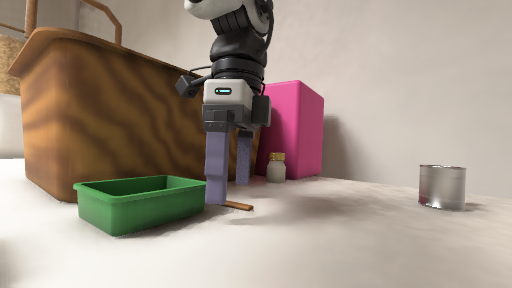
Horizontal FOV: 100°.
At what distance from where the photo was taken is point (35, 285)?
0.386ft

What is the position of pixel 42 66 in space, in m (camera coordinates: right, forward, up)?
(-0.285, 0.288, 0.104)

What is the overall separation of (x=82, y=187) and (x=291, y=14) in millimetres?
928

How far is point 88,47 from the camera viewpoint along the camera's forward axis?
0.842 ft

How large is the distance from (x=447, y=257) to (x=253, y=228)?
0.16 metres

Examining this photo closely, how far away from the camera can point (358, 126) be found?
71.9 centimetres

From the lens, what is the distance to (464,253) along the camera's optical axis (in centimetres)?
18.2

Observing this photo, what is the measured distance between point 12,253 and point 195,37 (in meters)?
1.25

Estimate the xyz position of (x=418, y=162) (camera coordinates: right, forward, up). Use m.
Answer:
(0.473, 0.627, -0.054)

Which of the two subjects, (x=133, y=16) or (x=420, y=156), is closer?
(x=420, y=156)

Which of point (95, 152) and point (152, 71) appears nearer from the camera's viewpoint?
point (95, 152)

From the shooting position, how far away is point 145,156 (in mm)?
324

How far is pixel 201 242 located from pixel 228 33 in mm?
242

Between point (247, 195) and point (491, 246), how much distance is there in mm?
282

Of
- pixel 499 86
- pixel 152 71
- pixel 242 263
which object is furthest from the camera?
pixel 499 86

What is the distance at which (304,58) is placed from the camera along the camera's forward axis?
0.83 m

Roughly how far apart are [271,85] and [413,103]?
430 mm

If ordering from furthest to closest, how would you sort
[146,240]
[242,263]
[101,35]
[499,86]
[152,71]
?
[101,35], [499,86], [152,71], [146,240], [242,263]

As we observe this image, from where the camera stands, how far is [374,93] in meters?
0.70

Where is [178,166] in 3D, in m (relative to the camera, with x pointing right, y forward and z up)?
(-0.134, 0.372, -0.039)

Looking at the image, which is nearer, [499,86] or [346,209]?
[346,209]

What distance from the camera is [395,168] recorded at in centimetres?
65.7

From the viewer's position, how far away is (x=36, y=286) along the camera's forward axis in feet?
0.38
